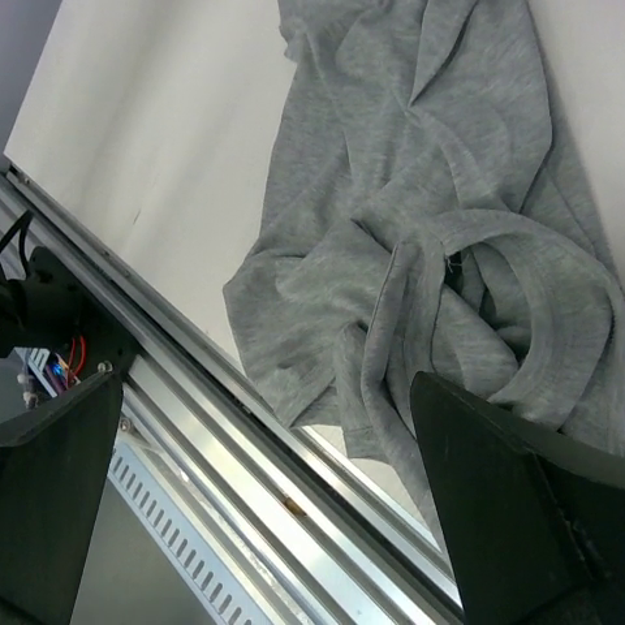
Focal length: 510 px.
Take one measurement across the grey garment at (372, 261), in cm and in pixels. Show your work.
Actual size: about 22.1 cm
Edges: (227, 298), (593, 206)
Size in the image = sqrt((593 - 227)^2 + (298 - 206)^2) = 377 px
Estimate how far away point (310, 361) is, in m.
0.331
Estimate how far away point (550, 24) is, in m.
0.286
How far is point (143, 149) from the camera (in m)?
0.480
